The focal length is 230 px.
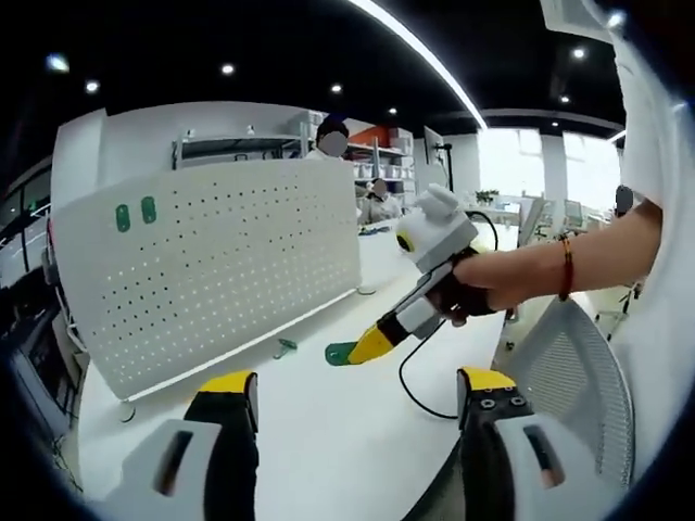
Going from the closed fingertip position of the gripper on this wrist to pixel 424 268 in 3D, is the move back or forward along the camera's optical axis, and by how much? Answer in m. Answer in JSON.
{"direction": "forward", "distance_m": 0.120}

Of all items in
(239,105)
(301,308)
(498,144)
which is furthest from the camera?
(498,144)

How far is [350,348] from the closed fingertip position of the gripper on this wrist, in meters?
0.104

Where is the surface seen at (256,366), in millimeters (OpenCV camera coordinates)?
(-182, 189, 375)

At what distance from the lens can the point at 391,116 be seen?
167.27 inches

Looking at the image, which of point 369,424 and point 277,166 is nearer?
point 369,424

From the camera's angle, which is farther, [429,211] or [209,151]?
[209,151]

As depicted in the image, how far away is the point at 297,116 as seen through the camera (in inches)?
101.76

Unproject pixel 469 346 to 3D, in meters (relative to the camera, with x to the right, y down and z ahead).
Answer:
(0.219, 0.152, 0.374)

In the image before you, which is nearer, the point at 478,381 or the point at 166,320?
the point at 478,381

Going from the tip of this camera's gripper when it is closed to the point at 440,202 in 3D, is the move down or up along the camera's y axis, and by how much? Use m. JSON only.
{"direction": "up", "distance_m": 0.111}

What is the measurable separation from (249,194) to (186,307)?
9.57 inches

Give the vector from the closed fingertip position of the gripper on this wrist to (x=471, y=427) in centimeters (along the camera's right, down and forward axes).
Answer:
(4.6, 0.8, -6.4)

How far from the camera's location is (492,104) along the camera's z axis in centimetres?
315.2

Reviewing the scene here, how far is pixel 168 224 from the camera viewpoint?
286 mm

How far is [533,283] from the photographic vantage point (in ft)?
0.565

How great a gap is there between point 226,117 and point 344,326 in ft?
10.146

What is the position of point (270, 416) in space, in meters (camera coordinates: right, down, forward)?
(-0.120, 0.219, 0.266)

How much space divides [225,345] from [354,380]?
0.269 m

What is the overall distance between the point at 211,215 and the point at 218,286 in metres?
0.131

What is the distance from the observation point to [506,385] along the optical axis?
0.253ft

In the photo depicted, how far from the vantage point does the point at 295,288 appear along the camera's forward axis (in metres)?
0.515

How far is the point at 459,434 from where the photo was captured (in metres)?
0.209

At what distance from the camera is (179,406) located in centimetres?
25.1

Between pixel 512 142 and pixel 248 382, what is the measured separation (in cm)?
623.8

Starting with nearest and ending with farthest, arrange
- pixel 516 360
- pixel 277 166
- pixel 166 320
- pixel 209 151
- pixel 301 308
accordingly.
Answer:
pixel 516 360 < pixel 166 320 < pixel 277 166 < pixel 301 308 < pixel 209 151

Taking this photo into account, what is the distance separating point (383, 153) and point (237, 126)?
277.5 cm
